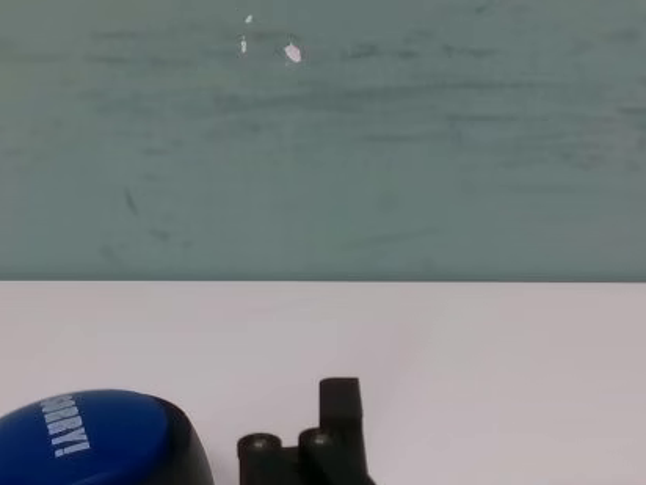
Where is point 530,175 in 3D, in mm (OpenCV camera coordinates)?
(103, -33, 473)

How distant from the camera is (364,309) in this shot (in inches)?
18.65

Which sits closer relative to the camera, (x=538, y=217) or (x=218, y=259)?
(x=538, y=217)

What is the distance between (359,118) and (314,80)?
3.0cm

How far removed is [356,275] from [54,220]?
7.18 inches

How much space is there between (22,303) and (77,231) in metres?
0.05

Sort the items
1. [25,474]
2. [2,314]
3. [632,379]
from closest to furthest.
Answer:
[25,474]
[632,379]
[2,314]

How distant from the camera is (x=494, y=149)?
0.47 meters

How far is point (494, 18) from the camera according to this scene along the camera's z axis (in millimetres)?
453

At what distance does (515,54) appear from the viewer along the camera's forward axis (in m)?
0.46

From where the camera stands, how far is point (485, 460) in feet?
1.09

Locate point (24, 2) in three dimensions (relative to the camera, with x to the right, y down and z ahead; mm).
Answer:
(-160, -129, 514)

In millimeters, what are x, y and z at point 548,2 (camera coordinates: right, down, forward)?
(104, -111, 444)

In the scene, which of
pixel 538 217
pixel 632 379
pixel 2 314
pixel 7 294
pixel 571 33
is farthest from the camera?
pixel 7 294

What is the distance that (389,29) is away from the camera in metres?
0.47

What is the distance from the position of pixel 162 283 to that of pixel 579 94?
0.810ft

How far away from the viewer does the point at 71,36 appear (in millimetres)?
514

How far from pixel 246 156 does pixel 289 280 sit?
73 millimetres

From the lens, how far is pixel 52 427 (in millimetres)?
299

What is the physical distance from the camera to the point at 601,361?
1.301 feet

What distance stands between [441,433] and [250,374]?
10.0 centimetres

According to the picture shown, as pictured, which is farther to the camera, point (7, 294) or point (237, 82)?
point (7, 294)

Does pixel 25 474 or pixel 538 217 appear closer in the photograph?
pixel 25 474
